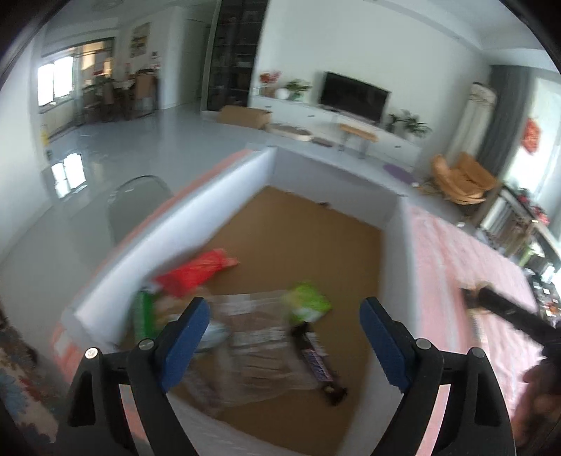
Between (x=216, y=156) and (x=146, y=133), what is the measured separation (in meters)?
1.370

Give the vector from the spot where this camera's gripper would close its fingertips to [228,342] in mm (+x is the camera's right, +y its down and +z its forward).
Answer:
(-64, 85, 95)

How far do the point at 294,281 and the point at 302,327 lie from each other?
0.071m

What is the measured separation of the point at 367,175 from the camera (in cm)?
198.5

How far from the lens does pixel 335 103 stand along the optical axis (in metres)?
2.327

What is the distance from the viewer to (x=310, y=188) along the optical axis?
466mm

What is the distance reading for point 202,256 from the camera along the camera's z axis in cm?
27.6

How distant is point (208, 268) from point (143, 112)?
400.2 centimetres

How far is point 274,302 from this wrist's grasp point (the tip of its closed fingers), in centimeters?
15.3

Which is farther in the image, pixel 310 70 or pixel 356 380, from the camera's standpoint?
pixel 310 70

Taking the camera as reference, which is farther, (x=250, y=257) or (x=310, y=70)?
(x=310, y=70)

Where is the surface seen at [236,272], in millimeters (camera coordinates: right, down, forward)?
(-67, 46, 298)

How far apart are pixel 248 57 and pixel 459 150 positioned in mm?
3031

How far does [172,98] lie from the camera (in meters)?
2.877

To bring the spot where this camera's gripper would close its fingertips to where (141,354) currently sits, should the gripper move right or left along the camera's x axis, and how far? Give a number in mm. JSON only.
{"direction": "left", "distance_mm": 50}

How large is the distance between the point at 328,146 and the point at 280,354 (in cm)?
256.1

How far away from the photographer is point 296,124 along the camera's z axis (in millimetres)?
2538

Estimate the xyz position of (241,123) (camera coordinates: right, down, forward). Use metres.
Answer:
(-0.545, -1.511, 2.477)

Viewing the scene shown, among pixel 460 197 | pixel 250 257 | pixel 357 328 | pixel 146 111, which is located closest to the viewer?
pixel 357 328

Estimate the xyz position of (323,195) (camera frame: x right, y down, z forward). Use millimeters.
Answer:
(88, -98, 463)

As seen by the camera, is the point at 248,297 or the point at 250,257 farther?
the point at 250,257

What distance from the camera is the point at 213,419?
158 mm

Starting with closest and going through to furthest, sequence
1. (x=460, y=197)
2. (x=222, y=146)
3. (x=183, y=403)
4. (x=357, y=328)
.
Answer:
(x=183, y=403), (x=357, y=328), (x=460, y=197), (x=222, y=146)

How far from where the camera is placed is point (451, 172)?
5.739 ft

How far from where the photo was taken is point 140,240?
0.676 feet

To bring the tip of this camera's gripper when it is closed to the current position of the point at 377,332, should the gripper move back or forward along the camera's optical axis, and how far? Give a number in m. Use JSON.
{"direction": "back", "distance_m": 0.052}

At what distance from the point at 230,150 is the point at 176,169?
0.590 meters
